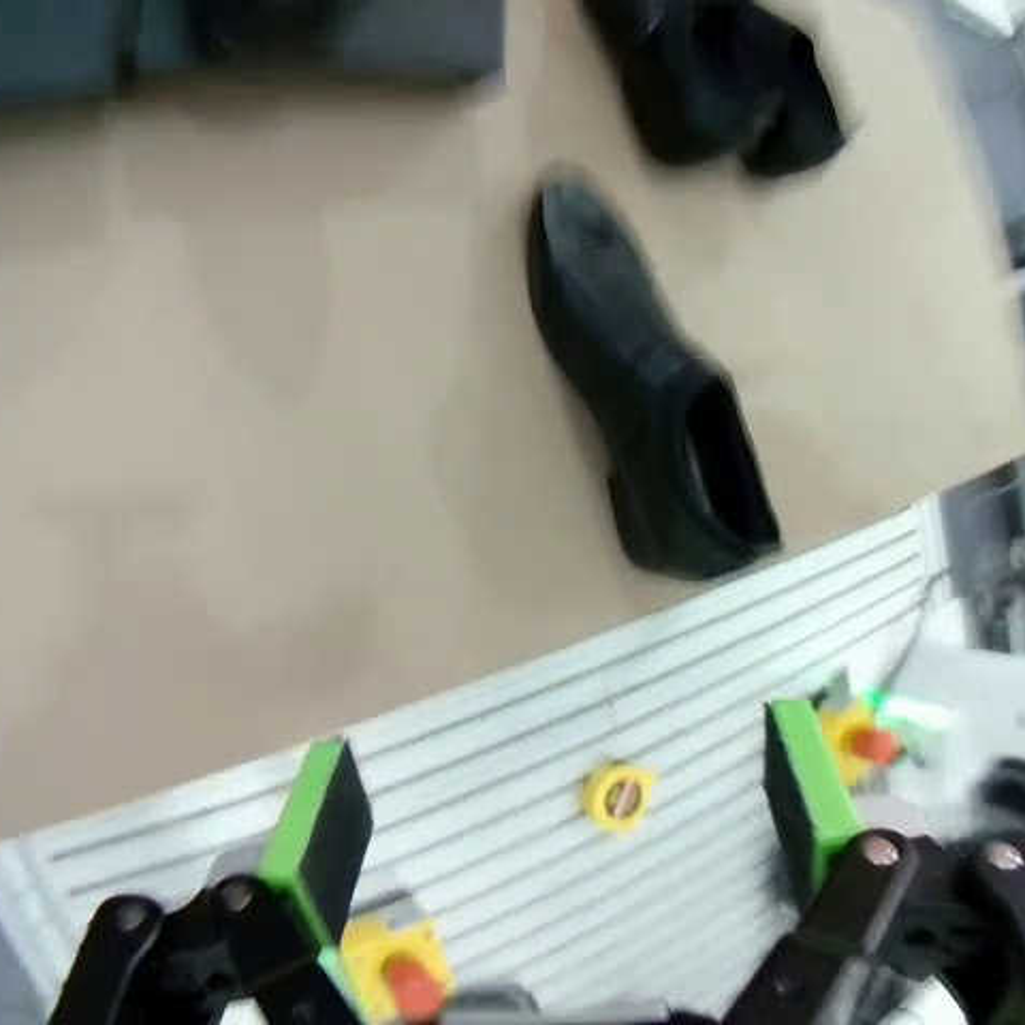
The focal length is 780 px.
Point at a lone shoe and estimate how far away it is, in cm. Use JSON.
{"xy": [654, 408], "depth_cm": 41.7}
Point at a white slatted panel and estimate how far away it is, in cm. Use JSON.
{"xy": [571, 729], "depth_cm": 64.2}
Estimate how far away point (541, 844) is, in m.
0.628
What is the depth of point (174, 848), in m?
0.483
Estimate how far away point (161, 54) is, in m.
0.294
